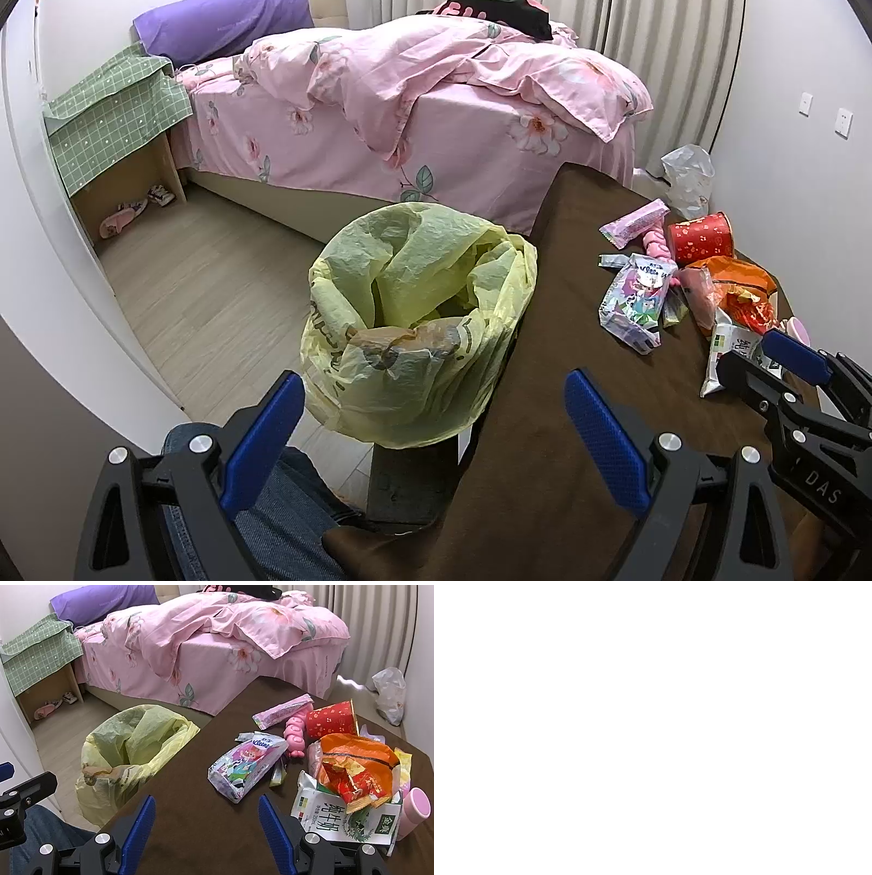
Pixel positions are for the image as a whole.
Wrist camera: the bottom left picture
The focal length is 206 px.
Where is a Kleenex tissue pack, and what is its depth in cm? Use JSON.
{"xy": [246, 766], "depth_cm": 25.6}
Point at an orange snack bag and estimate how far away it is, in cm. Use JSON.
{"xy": [355, 766], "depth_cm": 19.5}
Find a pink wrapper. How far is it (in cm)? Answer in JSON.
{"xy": [282, 715], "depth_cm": 33.8}
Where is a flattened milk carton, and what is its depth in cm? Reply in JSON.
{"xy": [346, 818], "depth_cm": 17.9}
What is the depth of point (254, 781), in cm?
25.1
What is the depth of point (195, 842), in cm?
20.6
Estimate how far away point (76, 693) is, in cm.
159.4
